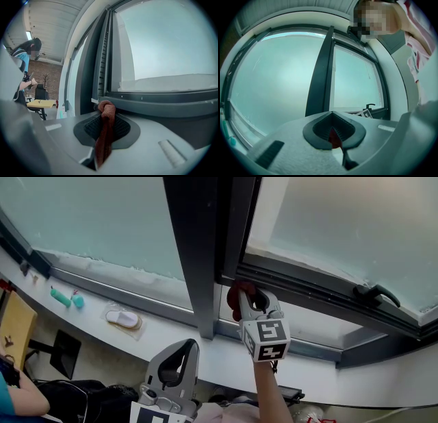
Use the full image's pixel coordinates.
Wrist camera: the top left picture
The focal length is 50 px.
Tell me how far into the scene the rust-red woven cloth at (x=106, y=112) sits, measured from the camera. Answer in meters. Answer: The camera is 0.084 meters from the rust-red woven cloth at (x=106, y=112).
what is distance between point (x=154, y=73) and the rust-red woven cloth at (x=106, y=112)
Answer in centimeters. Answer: roughly 15.4 centimeters
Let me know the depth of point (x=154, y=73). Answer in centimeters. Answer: Its depth is about 11.0 centimeters.
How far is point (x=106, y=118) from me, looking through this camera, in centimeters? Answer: I'd say 8.3 centimeters.
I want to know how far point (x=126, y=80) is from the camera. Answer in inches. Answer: 6.5 inches from the camera.
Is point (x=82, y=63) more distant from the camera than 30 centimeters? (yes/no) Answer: no
